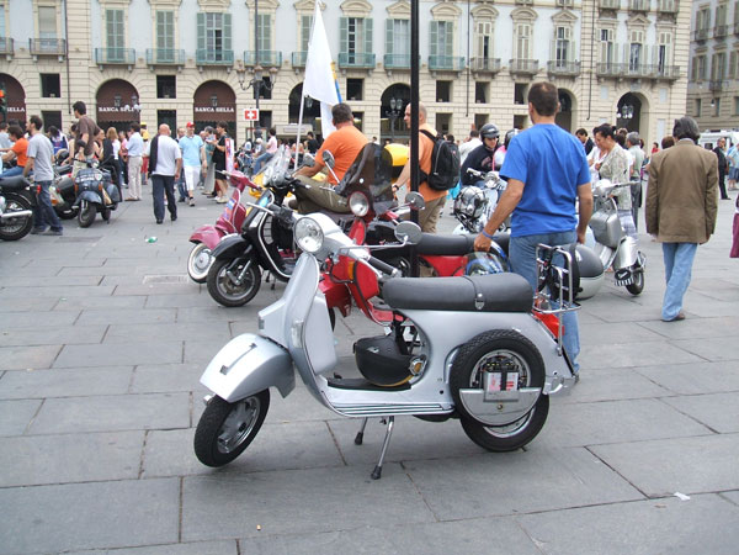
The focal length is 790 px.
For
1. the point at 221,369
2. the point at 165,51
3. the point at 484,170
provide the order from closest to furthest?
the point at 221,369 → the point at 484,170 → the point at 165,51

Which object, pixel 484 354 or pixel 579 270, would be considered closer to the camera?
pixel 484 354

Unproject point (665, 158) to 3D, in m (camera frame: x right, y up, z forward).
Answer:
(2.48, 1.00, 6.62)

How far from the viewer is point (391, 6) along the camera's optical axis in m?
46.6

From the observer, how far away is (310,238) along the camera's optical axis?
3.55 metres

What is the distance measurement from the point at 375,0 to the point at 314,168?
41697 mm

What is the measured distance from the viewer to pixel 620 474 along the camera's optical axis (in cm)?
367

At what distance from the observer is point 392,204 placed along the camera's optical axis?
6.21 m

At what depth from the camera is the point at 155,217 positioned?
45.7 feet

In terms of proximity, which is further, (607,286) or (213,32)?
(213,32)

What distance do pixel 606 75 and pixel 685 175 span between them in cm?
4687

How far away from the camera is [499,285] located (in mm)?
3777

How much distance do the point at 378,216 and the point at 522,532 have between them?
3.42 m

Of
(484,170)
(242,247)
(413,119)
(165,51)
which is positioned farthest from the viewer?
(165,51)

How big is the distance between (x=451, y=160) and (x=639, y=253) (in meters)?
2.17

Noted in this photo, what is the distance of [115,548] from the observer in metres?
2.95

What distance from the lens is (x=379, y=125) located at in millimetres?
47562

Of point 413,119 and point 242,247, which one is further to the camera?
point 242,247

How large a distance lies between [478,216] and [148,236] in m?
5.96

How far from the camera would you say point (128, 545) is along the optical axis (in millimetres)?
2973

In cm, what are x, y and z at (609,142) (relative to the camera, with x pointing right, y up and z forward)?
(282, 159, 930)

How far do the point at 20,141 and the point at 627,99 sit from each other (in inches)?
1864

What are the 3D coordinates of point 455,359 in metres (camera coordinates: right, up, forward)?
(0.40, -0.38, 3.70)
